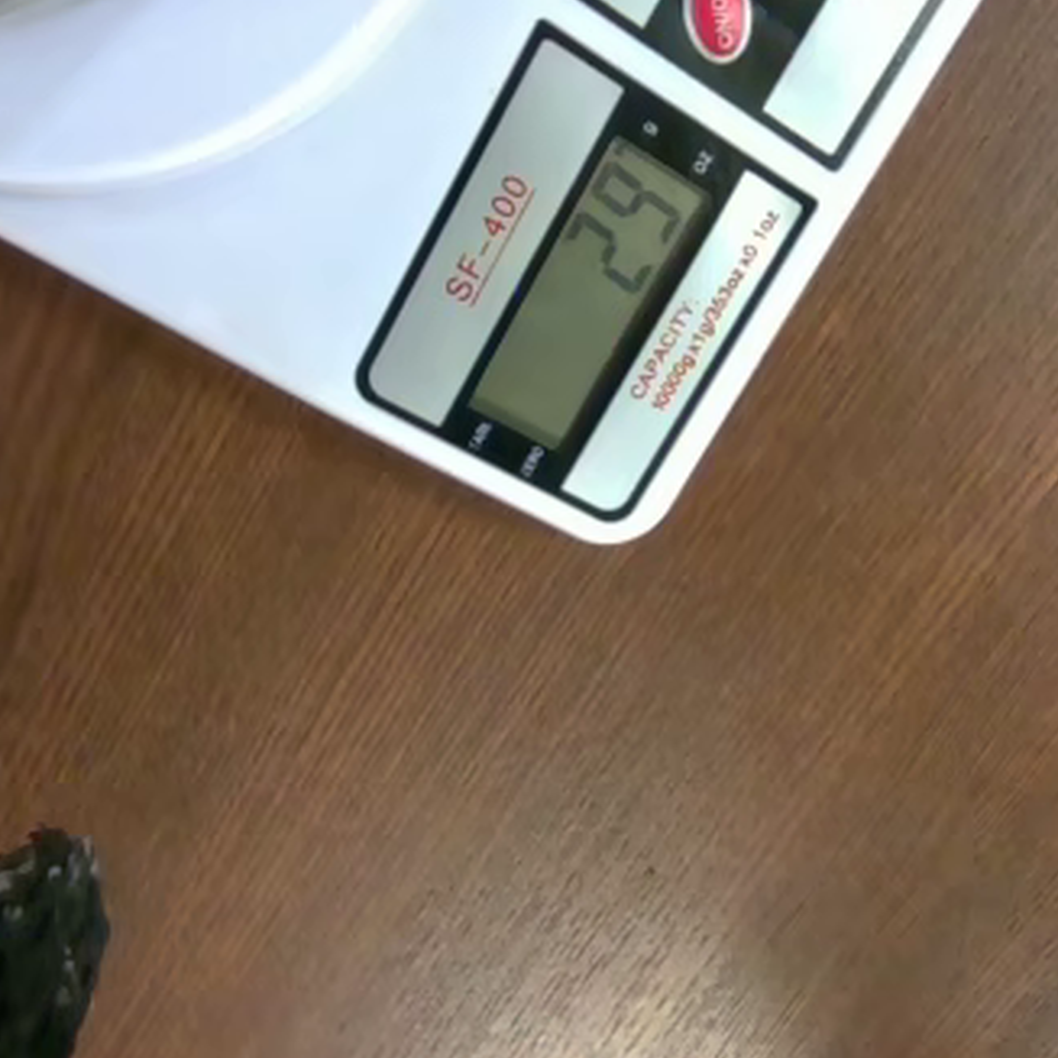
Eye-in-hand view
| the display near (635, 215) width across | 0.7 inches |
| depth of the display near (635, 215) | 7.0 inches |
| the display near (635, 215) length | 2.0 inches |
